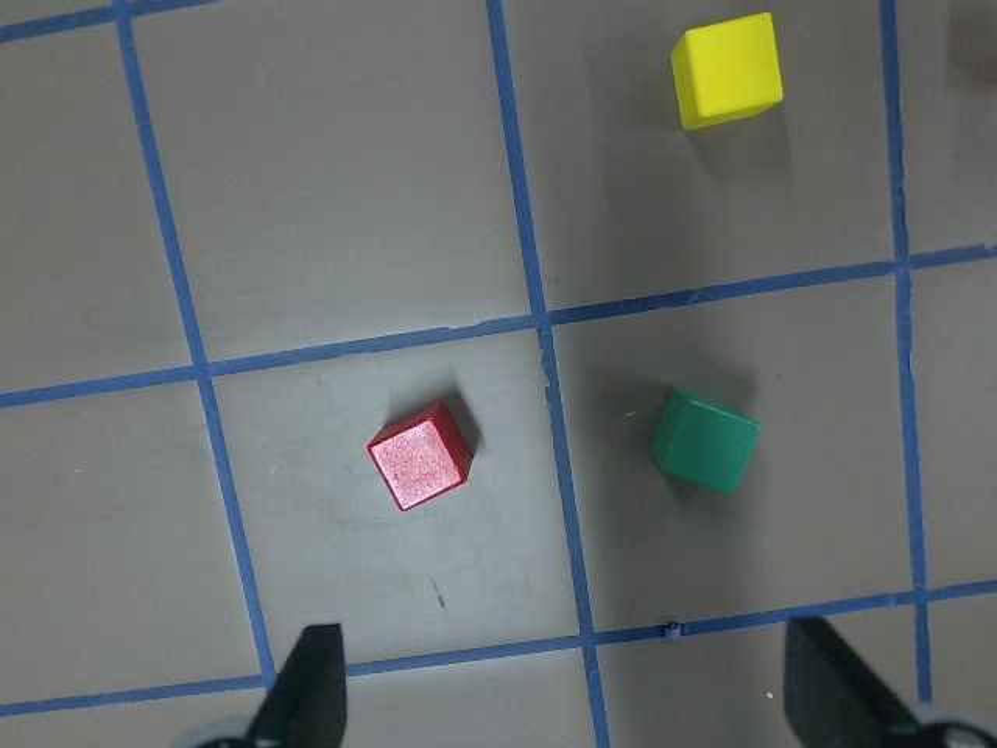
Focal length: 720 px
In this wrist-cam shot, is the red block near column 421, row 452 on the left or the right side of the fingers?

That's left.

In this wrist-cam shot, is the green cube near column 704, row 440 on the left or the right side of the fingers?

That's right.

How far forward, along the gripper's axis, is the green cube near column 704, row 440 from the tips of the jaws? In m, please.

I'd say 0.299 meters.

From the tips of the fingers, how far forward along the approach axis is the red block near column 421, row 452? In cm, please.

30.0 centimeters from the fingertips.

